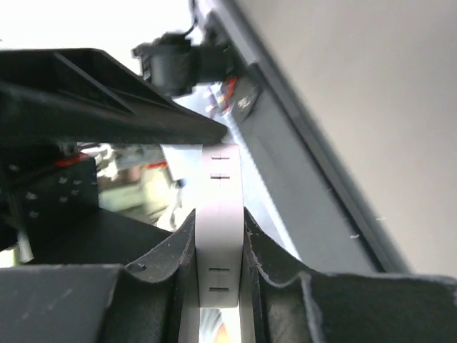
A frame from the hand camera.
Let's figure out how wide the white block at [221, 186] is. About 1.7 cm.
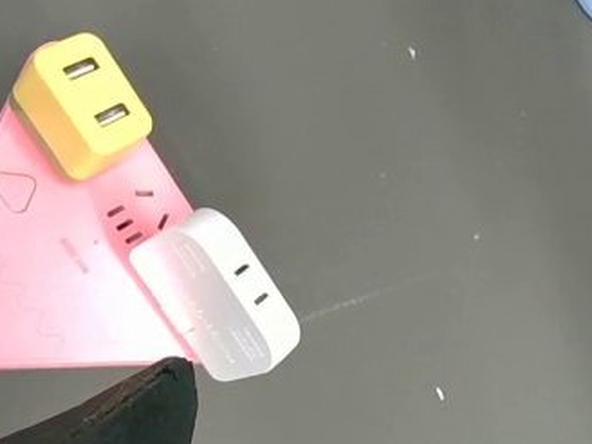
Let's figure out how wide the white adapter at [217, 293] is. About 6.3 cm.
